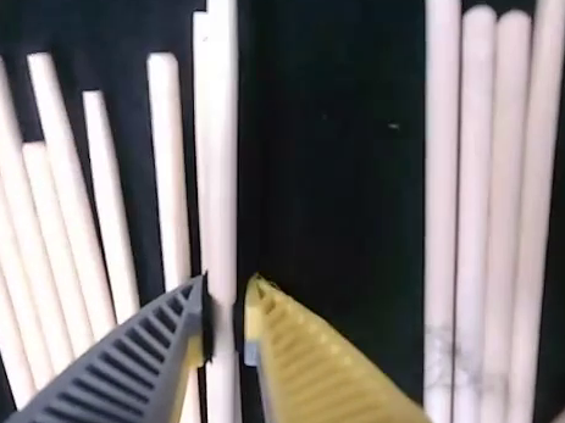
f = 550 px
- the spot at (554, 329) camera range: 12.1 centimetres
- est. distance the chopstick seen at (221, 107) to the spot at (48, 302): 6.0 centimetres
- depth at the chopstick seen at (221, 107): 10.7 centimetres
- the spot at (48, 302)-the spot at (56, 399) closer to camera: the spot at (56, 399)
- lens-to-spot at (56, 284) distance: 12.1 centimetres
